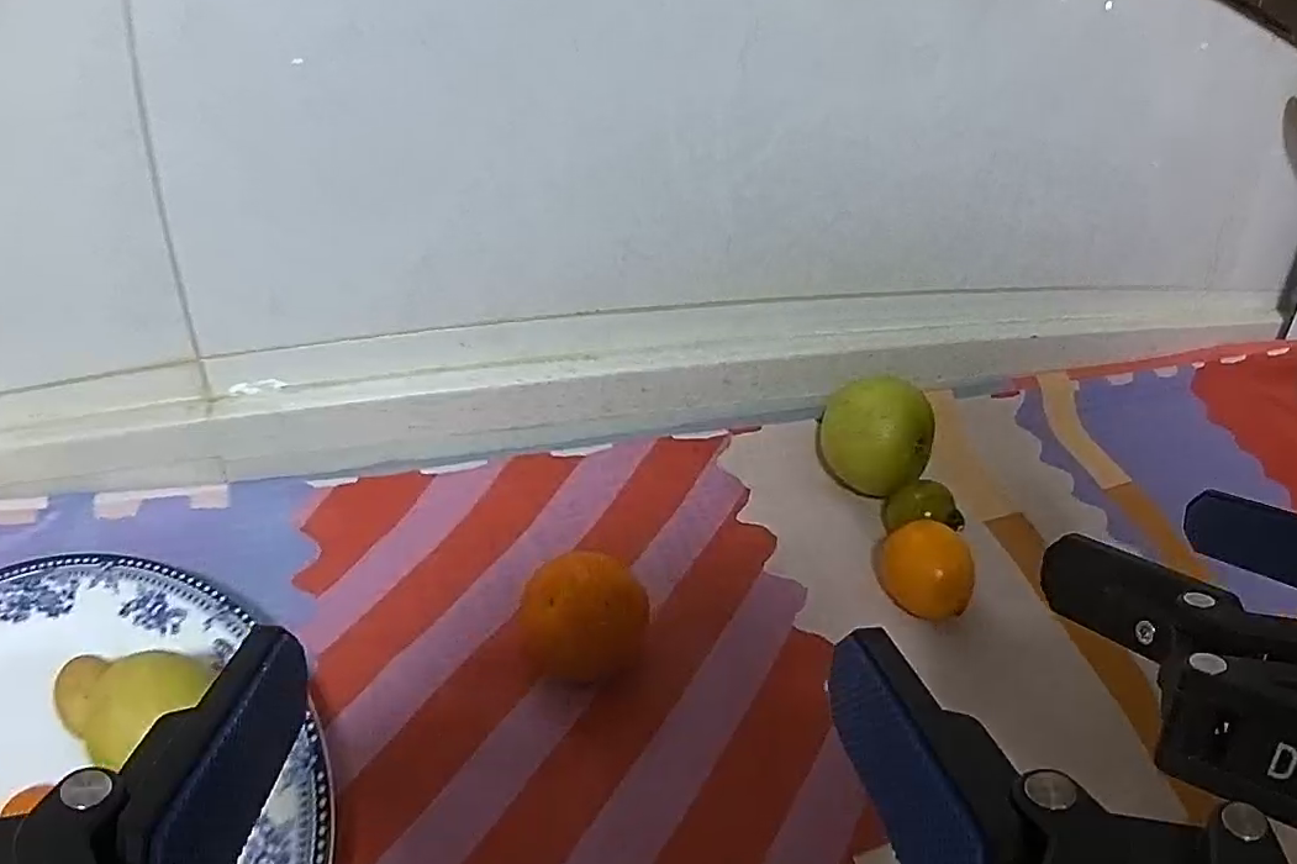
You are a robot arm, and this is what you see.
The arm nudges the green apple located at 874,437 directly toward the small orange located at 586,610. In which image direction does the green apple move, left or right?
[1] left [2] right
1
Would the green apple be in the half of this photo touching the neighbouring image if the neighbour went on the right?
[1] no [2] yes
2
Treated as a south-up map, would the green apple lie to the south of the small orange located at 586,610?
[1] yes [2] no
1
